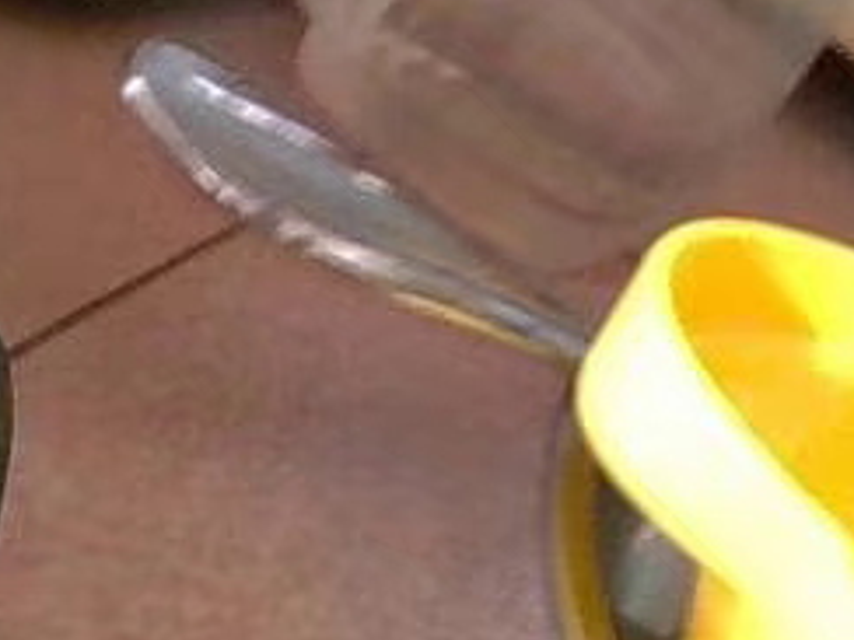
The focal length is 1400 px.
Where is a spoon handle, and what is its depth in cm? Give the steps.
Pixel: (295, 190)
Endpoints: (131, 71), (532, 351)
Size in the image = sqrt((532 - 131)^2 + (351 - 71)^2) = 489 px
Actual size: about 8.4 cm
Distance = focal length * actual size / size in the image = 1400 * 8.4 / 489 = 24.0 cm
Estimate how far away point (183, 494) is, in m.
0.177
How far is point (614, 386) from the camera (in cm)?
14.4
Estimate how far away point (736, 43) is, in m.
0.239
